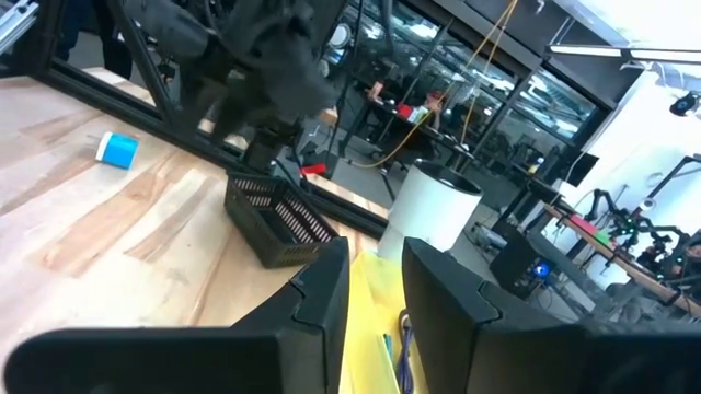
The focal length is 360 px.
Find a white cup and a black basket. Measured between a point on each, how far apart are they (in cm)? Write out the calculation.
White cup: pixel (435, 213), depth: about 46.8 cm
Black basket: pixel (279, 220), depth: about 54.5 cm
Gap in the image plane: about 21.9 cm
Depth gap = 54.5 - 46.8 = 7.7 cm
Distance = sqrt(gap in the image plane^2 + depth gap^2) = sqrt(21.9^2 + 7.7^2) = 23.2 cm
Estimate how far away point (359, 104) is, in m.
4.17
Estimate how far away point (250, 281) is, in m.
0.40
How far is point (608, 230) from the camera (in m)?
3.23
